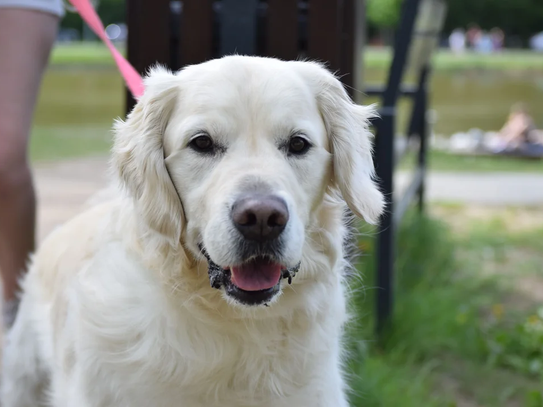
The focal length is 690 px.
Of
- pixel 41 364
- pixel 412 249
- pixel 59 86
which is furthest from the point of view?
pixel 59 86

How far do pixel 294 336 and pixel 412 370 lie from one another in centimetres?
187

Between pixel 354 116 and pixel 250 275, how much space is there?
679 mm

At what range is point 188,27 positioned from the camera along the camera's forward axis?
10.7 feet

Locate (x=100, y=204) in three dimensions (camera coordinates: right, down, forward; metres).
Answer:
(-0.70, 0.01, 2.83)

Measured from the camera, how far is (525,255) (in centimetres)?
602

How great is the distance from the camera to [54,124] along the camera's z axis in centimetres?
1406

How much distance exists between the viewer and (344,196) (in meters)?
2.22

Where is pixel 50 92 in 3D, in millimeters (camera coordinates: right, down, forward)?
(-6446, -3243, 20150)

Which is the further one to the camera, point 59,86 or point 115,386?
point 59,86

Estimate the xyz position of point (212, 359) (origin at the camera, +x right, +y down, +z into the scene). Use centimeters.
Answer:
(-18, 48, 211)

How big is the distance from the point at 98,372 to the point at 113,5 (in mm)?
57563

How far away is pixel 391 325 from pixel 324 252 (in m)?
2.02

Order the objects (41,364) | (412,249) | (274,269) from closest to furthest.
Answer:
(274,269), (41,364), (412,249)

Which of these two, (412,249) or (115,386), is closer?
(115,386)

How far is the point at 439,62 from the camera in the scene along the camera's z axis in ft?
116

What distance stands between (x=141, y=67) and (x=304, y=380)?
5.97ft

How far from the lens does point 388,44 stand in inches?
2390

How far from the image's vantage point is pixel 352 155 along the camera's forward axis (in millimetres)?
2219

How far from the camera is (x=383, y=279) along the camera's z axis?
399 centimetres

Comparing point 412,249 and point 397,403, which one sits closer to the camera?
point 397,403

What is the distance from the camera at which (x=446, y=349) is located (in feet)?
13.8

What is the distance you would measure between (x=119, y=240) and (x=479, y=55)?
42.9 metres
